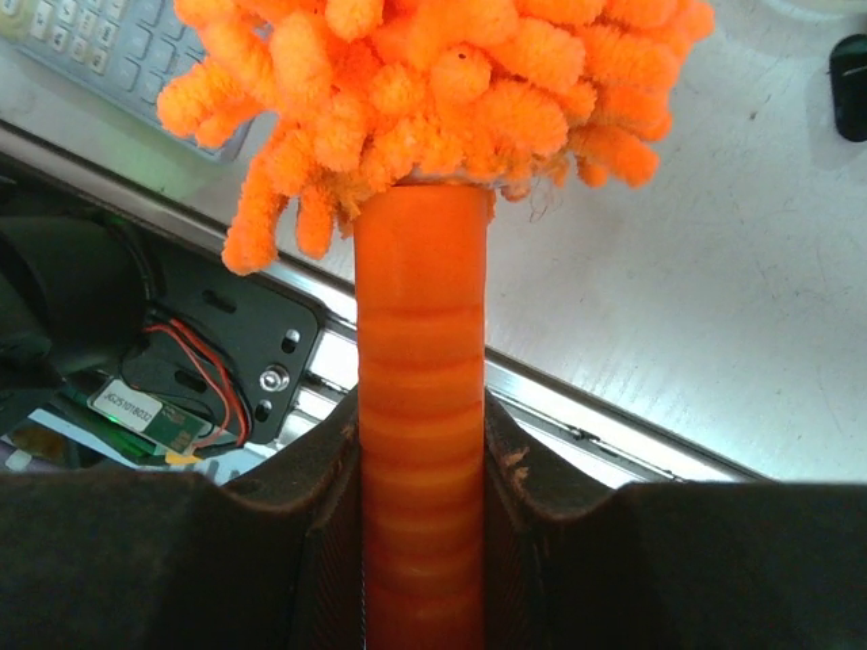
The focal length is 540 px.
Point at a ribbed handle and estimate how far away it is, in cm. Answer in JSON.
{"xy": [420, 233], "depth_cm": 8.7}
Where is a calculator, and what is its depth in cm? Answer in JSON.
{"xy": [122, 48], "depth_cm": 20.4}
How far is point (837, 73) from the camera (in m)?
0.191
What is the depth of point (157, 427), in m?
0.234
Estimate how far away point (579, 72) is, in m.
0.075
